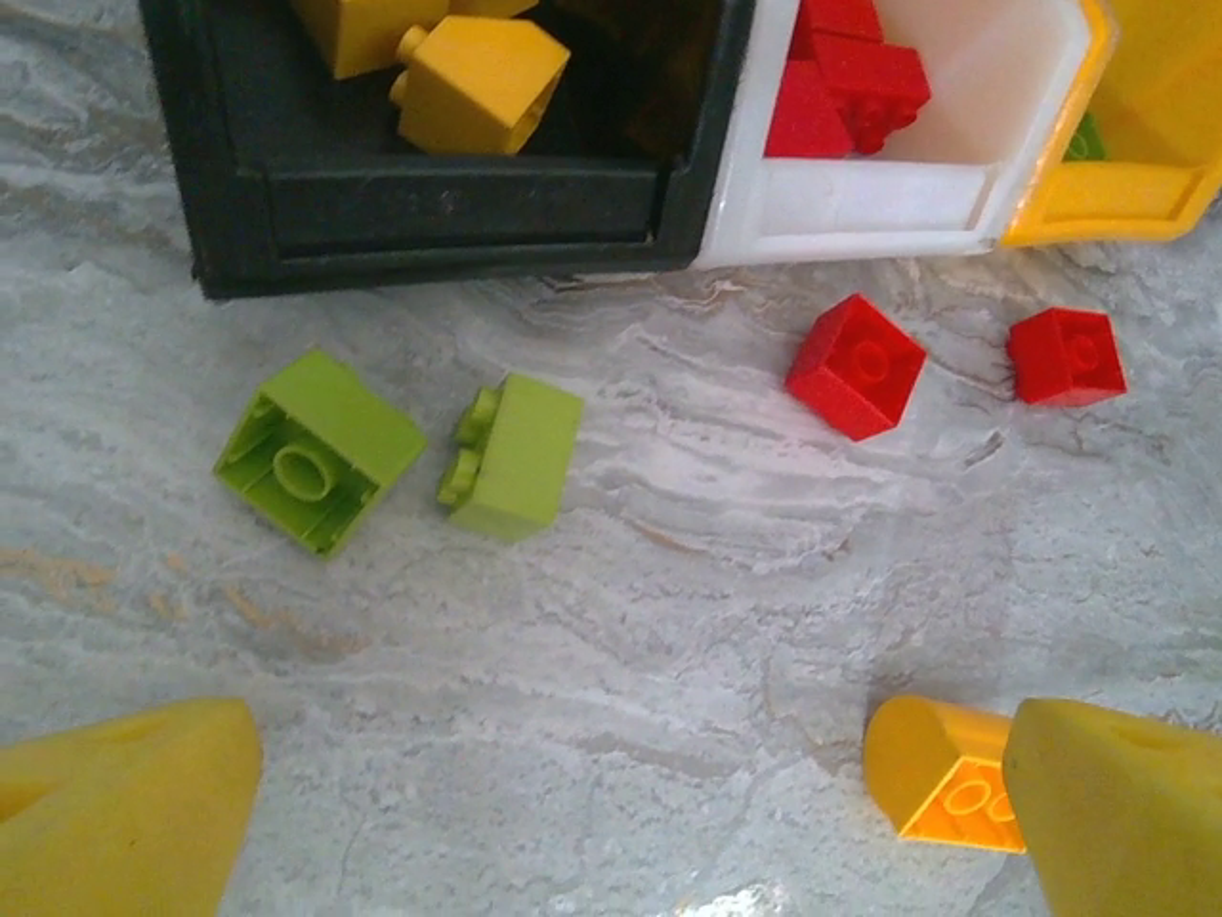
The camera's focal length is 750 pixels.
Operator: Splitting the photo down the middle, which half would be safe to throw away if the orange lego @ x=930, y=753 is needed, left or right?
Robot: Left.
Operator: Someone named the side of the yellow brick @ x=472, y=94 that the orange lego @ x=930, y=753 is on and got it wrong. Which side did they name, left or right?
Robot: Left.
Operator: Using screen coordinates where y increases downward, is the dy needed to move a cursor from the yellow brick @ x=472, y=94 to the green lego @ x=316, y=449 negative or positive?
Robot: Positive.
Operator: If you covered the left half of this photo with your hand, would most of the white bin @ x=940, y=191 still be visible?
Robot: Yes.
